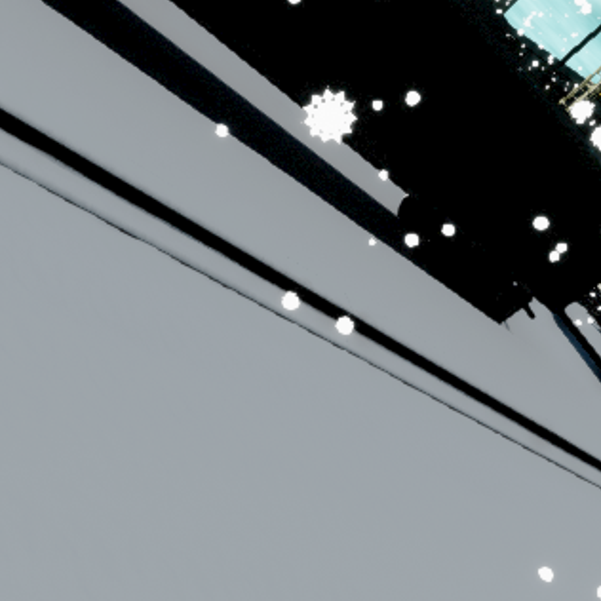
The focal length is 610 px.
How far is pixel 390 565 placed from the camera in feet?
17.2

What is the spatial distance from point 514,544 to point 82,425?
214 inches

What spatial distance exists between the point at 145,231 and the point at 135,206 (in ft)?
1.10

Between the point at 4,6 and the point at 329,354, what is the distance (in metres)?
5.12

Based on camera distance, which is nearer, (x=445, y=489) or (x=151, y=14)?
(x=445, y=489)

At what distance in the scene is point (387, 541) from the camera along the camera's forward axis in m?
5.43

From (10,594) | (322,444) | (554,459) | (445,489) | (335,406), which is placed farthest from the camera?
(554,459)

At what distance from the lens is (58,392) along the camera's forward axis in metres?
3.69

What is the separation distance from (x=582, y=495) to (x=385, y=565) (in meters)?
6.46

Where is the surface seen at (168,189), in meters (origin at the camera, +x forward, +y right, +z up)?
(5.85, -1.32, 1.12)

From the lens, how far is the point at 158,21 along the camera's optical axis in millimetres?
11415

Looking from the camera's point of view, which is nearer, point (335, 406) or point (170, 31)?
point (335, 406)

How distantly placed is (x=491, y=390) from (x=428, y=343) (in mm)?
1333

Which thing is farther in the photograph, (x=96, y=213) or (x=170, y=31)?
(x=170, y=31)

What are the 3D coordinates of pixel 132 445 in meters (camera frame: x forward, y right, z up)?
(3.92, -1.09, -0.91)

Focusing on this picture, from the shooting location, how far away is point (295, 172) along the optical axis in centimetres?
1145

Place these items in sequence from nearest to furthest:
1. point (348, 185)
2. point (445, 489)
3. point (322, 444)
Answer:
point (322, 444), point (445, 489), point (348, 185)

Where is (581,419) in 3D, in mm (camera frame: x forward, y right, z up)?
(12684, 5300, -2183)

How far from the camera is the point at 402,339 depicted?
8049 millimetres

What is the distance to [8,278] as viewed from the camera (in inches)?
155

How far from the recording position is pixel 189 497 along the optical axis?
4009mm

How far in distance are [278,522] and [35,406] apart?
6.39 ft

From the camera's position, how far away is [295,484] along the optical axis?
194 inches
